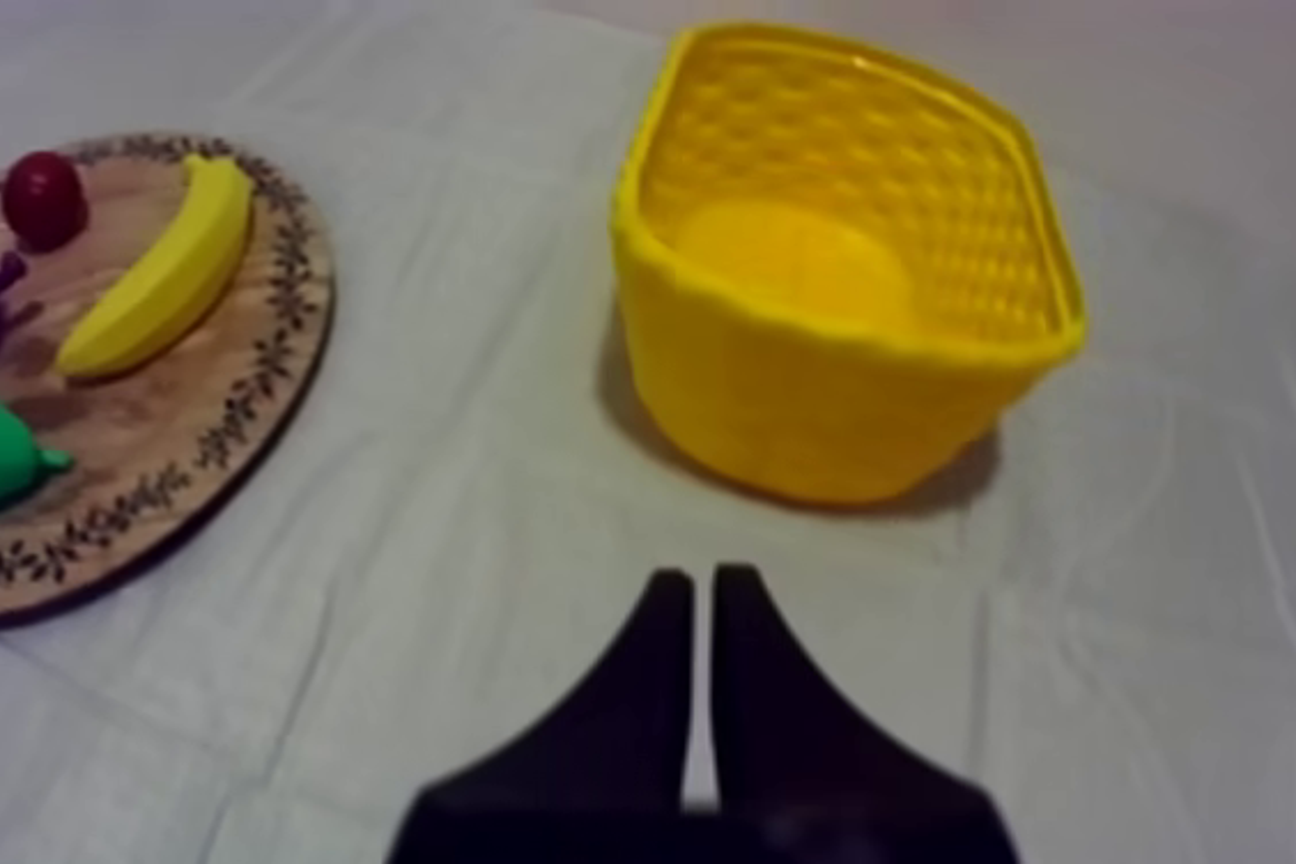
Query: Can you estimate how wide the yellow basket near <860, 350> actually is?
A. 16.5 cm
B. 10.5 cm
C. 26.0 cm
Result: A
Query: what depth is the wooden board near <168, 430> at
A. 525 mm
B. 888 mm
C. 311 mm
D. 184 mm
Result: C
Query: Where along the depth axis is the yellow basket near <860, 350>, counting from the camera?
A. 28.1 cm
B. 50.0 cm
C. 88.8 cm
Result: A
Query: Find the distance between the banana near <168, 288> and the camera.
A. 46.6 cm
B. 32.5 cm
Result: B
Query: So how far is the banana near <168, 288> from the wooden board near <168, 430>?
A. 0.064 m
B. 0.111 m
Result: A
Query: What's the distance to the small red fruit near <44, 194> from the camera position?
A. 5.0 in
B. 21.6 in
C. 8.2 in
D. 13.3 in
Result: D
